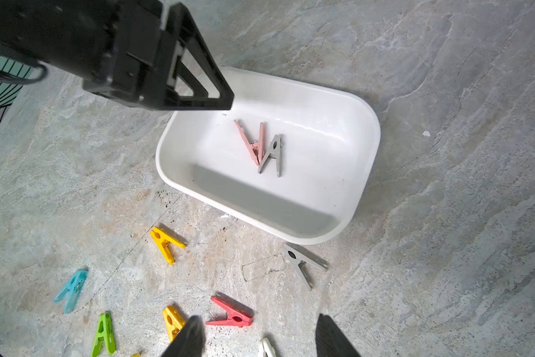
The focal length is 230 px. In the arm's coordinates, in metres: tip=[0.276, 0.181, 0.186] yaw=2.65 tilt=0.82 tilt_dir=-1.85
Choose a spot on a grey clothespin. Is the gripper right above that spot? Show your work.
Grey clothespin: pixel (303, 262)
Spot straight below the gripper: (289, 299)
Gap right in the image ≈ 0.018 m
Gap up in the image ≈ 0.038 m
Image right, in the arm's axes = (cos(yaw), sin(yaw)) = (cos(2.65), sin(2.65)) = (-0.882, 0.472)
Image up, in the arm's axes = (-sin(yaw), cos(yaw)) = (-0.472, -0.882)
Move = gap right × image right + gap up × image up = 0.018 × (-0.882, 0.472) + 0.038 × (-0.472, -0.882) = (-0.034, -0.025) m
Target = tip + move = (0.276, 0.181) + (-0.034, -0.025) = (0.242, 0.156) m
Length of the move = √((-0.034)² + (-0.025)²) = 0.042 m
Lined up (within 0.02 m)? 0.042 ≥ 0.02, so no
